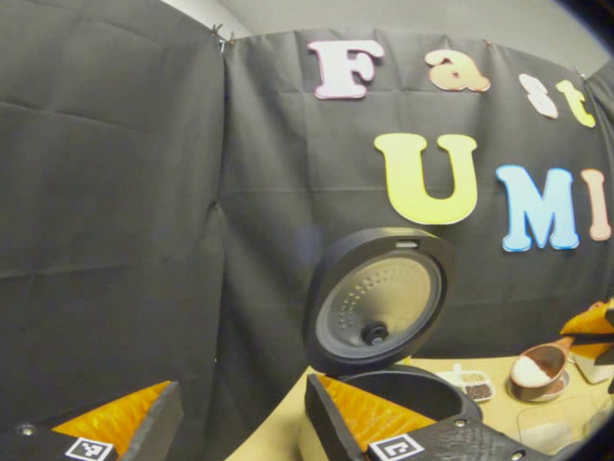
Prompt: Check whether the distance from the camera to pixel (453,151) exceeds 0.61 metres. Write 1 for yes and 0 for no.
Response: 1

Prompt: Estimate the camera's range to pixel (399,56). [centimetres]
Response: It's 94.3 centimetres away.

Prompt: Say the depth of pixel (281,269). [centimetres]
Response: The depth is 90.5 centimetres.

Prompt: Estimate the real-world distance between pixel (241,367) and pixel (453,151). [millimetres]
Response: Straight line: 1118 millimetres.

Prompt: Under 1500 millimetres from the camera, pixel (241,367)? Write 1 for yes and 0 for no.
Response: 1

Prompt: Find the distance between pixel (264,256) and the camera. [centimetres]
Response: Around 91.5 centimetres.

